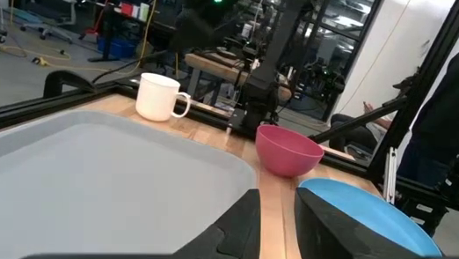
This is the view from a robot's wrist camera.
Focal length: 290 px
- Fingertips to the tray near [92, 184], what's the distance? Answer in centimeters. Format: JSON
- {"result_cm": 37.8}
